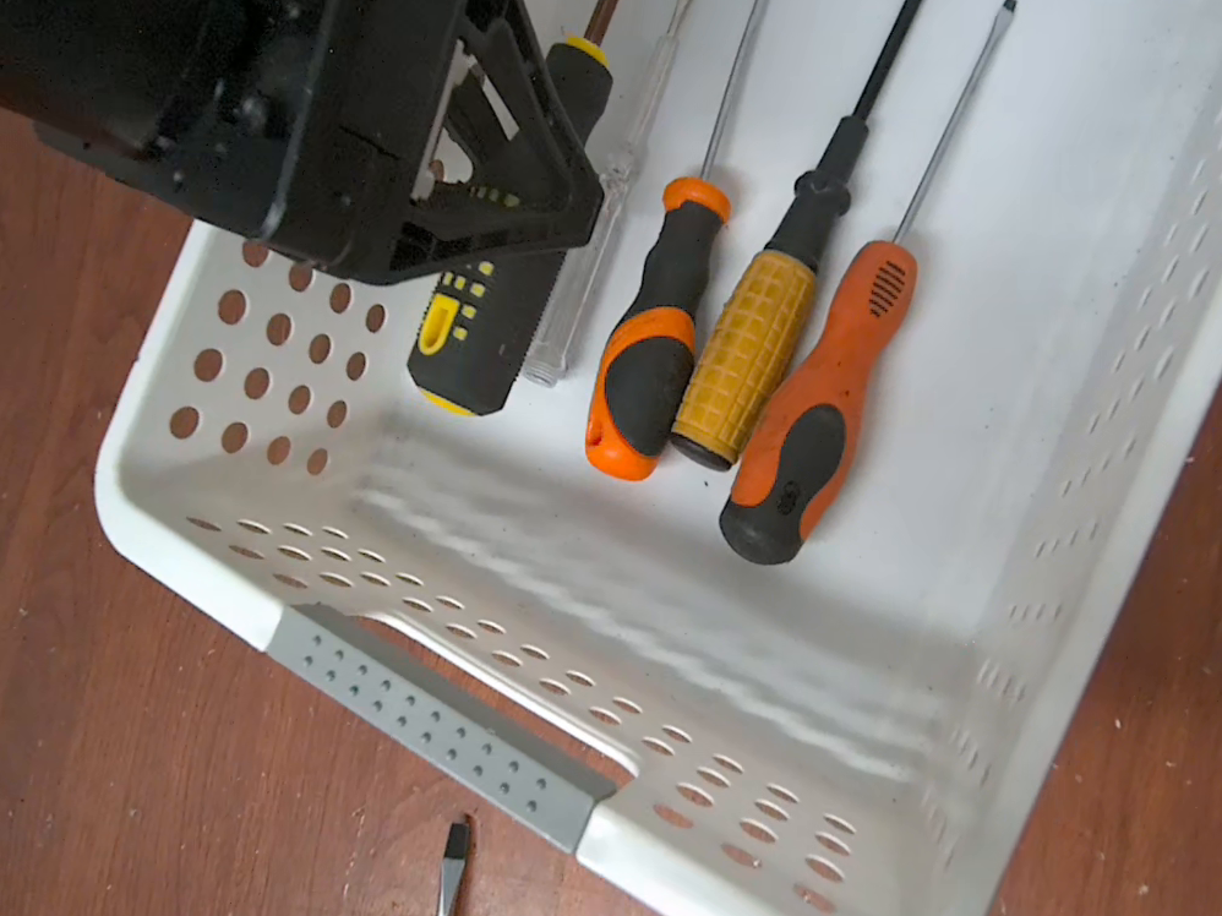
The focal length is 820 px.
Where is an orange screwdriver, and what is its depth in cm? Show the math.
Position in the image: (805, 440)
Edge pixels: (749, 560), (1016, 5)
Apparent size = sqrt((1016 - 749)^2 + (560 - 5)^2) = 616 px
Physical size ≈ 16.0 cm
Depth = focal length * physical size / apparent size = 820 * 16.0 / 616 = 21.3 cm
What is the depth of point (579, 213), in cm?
20.5
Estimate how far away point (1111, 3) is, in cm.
21.9
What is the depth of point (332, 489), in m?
0.257
